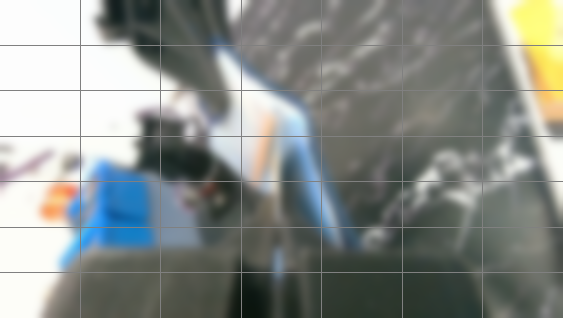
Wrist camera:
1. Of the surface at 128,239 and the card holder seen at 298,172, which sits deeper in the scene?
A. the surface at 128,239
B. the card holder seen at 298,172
A.
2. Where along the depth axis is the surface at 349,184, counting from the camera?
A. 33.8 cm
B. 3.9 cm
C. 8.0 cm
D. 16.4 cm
A.
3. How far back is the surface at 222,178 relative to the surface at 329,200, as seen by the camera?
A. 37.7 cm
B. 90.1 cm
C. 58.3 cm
A.
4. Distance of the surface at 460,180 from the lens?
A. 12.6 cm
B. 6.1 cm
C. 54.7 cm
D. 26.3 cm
D.
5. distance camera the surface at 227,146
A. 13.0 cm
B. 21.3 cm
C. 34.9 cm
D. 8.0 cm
B.
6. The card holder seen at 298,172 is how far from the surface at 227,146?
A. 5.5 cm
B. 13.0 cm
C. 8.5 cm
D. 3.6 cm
C.
